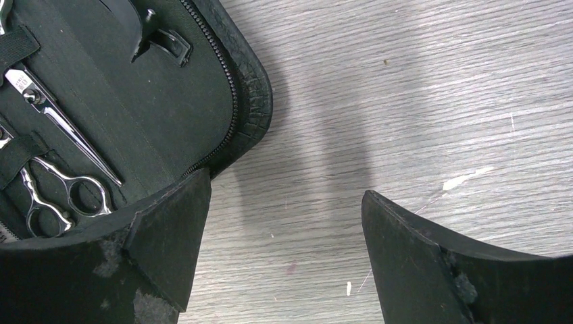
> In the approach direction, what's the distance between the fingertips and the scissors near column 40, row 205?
1.0 cm
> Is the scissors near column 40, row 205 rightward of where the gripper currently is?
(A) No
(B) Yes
(A) No
